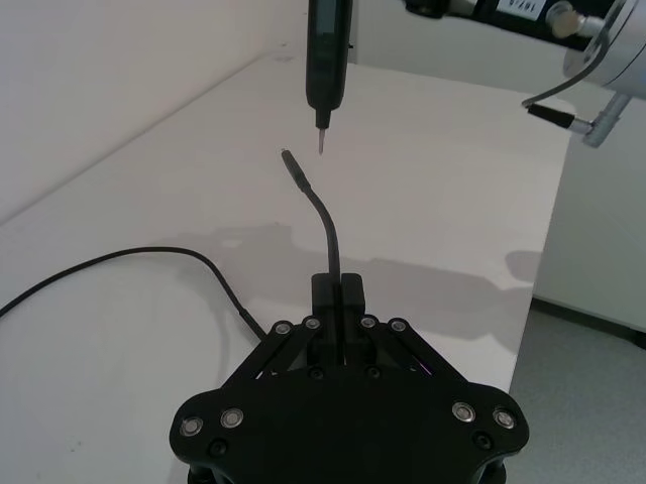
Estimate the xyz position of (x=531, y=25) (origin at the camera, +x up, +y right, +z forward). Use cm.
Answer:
(10.5, 10.0, 18.9)

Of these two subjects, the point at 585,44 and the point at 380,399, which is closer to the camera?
the point at 380,399

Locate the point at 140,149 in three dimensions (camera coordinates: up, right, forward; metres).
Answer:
(0.124, -0.238, 0.519)

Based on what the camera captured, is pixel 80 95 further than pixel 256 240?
Yes

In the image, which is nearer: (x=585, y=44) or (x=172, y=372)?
(x=585, y=44)

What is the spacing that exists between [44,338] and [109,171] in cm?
23.6

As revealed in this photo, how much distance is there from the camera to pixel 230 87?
651mm

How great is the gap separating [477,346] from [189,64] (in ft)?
1.870

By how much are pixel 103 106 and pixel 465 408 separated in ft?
1.786

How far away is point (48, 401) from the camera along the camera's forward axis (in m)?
0.281

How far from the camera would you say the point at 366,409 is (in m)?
0.101

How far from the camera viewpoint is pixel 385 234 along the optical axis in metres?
0.382

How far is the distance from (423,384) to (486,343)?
0.212 metres

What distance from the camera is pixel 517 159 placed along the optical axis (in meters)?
0.464

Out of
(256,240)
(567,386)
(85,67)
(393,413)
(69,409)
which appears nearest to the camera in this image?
(393,413)

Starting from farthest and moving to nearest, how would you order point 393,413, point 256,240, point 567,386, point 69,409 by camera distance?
point 567,386, point 256,240, point 69,409, point 393,413

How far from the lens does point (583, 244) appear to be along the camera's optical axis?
1.040 metres

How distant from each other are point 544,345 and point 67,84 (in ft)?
4.502

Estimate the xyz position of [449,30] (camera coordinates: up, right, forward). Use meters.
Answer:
(0.396, 0.237, 0.731)

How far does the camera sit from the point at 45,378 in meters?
0.295

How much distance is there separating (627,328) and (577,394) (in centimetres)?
33.5

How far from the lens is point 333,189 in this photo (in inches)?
17.21

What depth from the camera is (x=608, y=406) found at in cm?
109.8
